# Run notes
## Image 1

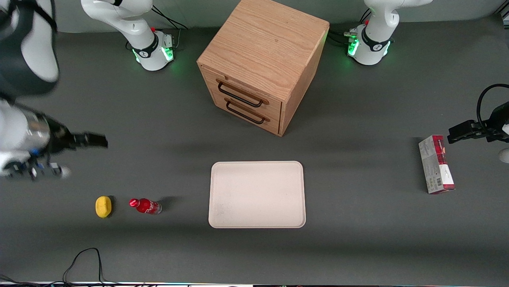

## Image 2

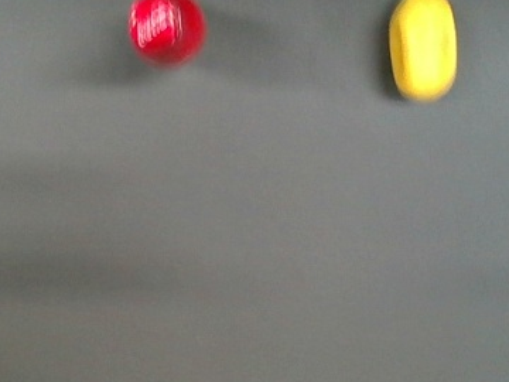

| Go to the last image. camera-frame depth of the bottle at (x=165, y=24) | 34.9 cm |
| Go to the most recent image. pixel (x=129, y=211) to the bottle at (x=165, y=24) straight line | 21.0 cm |
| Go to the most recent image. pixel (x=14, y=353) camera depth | 53.1 cm |
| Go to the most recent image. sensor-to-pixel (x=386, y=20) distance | 49.1 cm |
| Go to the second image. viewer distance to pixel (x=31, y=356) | 53.4 cm |
